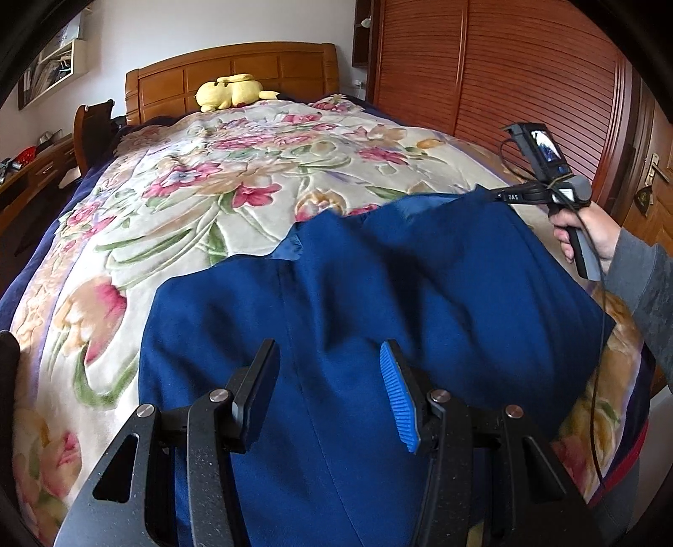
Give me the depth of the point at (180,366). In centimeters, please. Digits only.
17.4

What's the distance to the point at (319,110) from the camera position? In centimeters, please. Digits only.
109.1

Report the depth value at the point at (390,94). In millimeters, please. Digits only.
1152

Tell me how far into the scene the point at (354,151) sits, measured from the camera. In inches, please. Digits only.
24.5

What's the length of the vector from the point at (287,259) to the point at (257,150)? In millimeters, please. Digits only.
564

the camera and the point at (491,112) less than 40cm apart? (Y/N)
N

